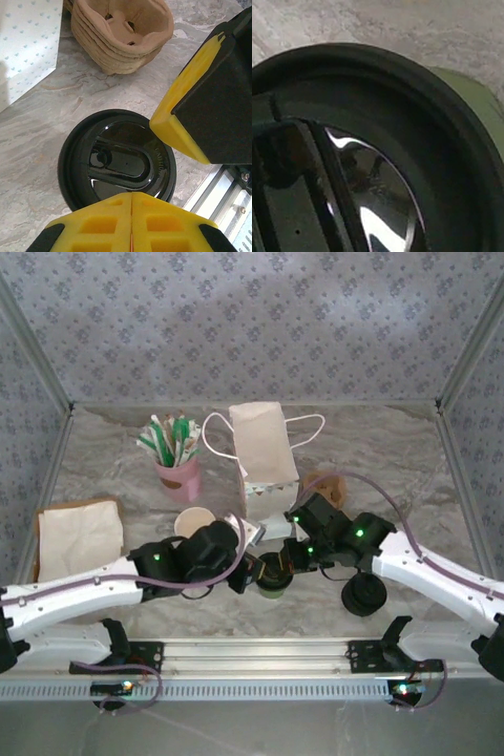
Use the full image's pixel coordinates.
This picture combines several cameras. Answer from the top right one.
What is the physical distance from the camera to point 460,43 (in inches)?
8.62

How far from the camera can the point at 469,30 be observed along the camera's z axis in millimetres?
217

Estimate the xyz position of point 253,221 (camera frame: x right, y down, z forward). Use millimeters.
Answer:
(-29, 23, 120)

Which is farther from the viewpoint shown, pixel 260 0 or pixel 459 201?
pixel 260 0

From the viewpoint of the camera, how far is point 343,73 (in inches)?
4.67

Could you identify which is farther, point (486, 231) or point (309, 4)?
point (309, 4)

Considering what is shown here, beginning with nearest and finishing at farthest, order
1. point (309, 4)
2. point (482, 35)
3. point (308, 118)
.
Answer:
1. point (308, 118)
2. point (482, 35)
3. point (309, 4)

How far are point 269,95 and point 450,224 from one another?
0.047 metres

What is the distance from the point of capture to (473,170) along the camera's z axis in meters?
0.111

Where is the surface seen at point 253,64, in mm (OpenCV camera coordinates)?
(-65, -32, 262)

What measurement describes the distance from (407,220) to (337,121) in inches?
0.99

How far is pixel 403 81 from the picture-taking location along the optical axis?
11.4 cm

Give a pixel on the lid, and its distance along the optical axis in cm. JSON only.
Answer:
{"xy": [351, 179], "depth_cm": 11.1}

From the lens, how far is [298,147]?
0.370 feet

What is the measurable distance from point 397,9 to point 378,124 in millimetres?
134

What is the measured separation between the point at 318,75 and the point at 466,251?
2.05 inches

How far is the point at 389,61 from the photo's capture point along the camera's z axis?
0.115 m

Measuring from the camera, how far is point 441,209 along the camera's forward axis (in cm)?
10.4
